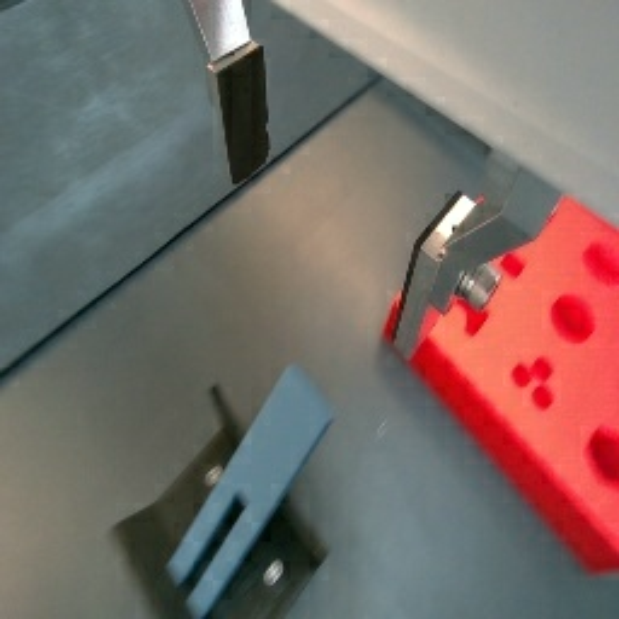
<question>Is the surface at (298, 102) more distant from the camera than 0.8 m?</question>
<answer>nope</answer>
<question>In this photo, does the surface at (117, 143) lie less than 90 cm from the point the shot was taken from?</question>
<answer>yep</answer>
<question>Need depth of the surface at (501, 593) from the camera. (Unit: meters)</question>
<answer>I'd estimate 0.30 m.</answer>
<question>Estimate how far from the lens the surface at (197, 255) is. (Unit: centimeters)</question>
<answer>Roughly 42 cm.</answer>
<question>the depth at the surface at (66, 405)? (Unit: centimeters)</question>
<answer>Around 35 cm.</answer>
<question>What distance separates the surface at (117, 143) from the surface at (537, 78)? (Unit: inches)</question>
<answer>Around 16 in, point to point.</answer>
